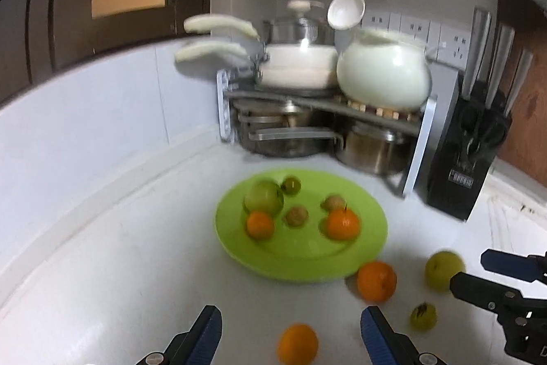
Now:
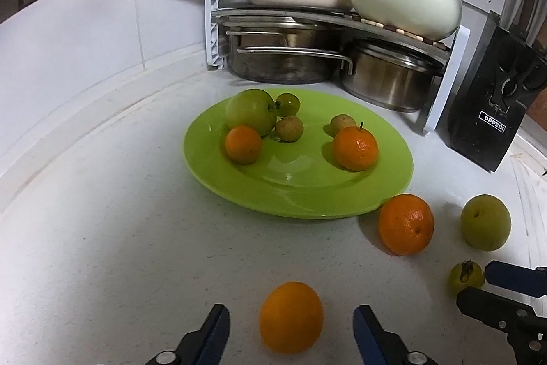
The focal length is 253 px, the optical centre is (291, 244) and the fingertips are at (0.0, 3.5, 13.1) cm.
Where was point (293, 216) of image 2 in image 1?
[299, 281]
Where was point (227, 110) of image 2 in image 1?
[246, 197]
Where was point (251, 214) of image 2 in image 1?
[268, 281]
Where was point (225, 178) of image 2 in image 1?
[247, 251]
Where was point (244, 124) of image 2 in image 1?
[260, 210]
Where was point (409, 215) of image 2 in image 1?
[377, 277]
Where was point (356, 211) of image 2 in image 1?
[341, 275]
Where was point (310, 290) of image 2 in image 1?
[310, 329]
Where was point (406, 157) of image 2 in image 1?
[382, 225]
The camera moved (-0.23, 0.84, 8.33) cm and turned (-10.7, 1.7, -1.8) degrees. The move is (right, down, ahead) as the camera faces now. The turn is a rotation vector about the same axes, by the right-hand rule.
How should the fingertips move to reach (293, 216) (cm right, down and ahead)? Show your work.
Match in image 1: (299, 281)
Lens distortion: small
With the camera's turn undone = (299, 281) rotated by (10.7, -1.7, 1.8) degrees = (291, 234)
Parallax in y = 234 - 216 = 18 px
Pixels from centre = 234 - 244 = -10 px
Depth = (focal length * move down - pixels from centre * move ahead) / parallax = (253 * 0.84 - (-10) * 8.33) / 18 = (212.52 - (-83.3)) / 18 = 295.82 / 18 = 16.4 cm
Right of the camera = (x - centre x) * depth / focal length = (293 - 291) * 16.4 / 253 = 0.1 cm
Down from the camera = (y - centre y) * depth / focal length = (216 - 244) * 16.4 / 253 = -1.8 cm
Offset = (right, down, depth) - fingertips = (0.1, -1.8, 16.4) - (0.0, 3.5, 13.1) = (0.1, -5.3, 3.3) cm
Would closing now pinch that exact spot? no
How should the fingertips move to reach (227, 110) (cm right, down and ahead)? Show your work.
Match in image 1: (246, 197)
Lens distortion: too large to triangulate
Estimated depth ~ 20.7 cm
Right of the camera ~ -5.9 cm
Down from the camera ~ -12.5 cm
Offset = (right, down, depth) - fingertips = (-5.9, -12.5, 20.7) - (0.0, 3.5, 13.1) = (-5.9, -16.0, 7.6) cm
Would closing now pinch that exact spot? no
